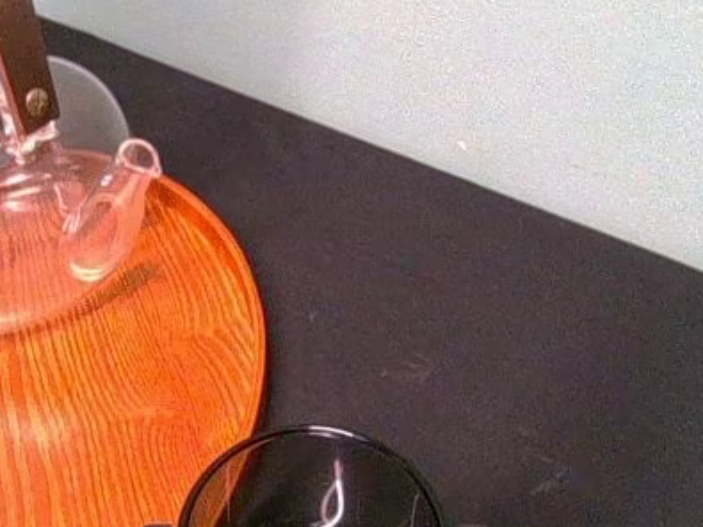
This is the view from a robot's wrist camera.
Question: Report the depth value at the surface at 134,524. Spell it out.
Answer: nine inches

Question: What is the direct line distance between the surface at 659,415 and the surface at 541,129? Spell it out.
Answer: six inches

Question: How far into the scene is the surface at 242,518, counting from the camera? Spell it out.
Answer: eight inches

Question: Estimate how far from the lens the surface at 632,296 is. Spell it out.
Answer: thirteen inches

Question: Distance of the surface at 340,207 from the lens? Spell it out.
Answer: fifteen inches

